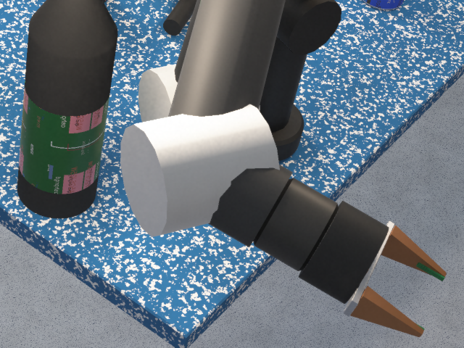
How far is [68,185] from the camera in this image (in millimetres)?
1358

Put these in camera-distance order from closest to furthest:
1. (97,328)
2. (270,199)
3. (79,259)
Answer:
(270,199)
(79,259)
(97,328)

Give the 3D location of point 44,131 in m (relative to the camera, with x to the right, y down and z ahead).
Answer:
(-0.192, -0.044, 1.304)

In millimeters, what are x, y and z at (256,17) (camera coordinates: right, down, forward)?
(21, -136, 1100)

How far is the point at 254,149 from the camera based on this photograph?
1.04 m

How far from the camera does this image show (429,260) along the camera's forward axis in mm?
1084

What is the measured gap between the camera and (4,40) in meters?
1.58

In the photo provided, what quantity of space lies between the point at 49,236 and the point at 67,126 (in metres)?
0.14

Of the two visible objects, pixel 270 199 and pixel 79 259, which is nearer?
pixel 270 199

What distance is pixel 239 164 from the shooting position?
1.03 metres

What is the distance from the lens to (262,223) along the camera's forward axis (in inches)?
40.66

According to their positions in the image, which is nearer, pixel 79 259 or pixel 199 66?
pixel 199 66

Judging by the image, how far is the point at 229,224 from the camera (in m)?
1.04

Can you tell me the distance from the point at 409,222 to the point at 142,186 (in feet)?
5.21

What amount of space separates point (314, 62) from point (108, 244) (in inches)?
16.88

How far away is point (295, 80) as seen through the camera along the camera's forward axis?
4.760ft

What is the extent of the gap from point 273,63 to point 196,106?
1.251 feet

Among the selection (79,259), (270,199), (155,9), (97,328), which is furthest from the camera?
(97,328)

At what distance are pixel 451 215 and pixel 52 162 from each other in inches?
56.47

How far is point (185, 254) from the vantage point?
1.39m

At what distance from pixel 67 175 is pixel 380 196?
1357 millimetres

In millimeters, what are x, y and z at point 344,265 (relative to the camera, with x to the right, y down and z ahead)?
(91, 74, 1028)

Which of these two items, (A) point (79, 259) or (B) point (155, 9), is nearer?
(A) point (79, 259)
